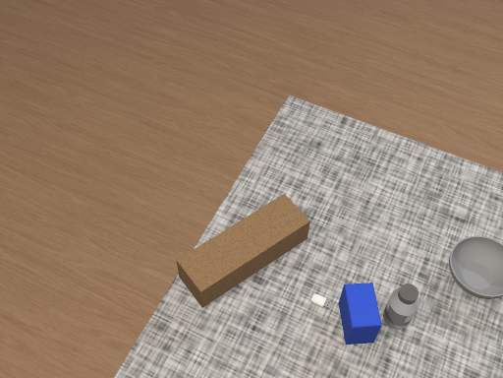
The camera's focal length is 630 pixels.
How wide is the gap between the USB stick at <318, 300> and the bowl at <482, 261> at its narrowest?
210 millimeters
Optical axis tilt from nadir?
35°
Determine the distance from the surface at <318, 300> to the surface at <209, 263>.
197 millimeters
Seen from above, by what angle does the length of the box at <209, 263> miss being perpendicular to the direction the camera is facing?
37°
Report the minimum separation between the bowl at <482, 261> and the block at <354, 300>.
151 millimeters
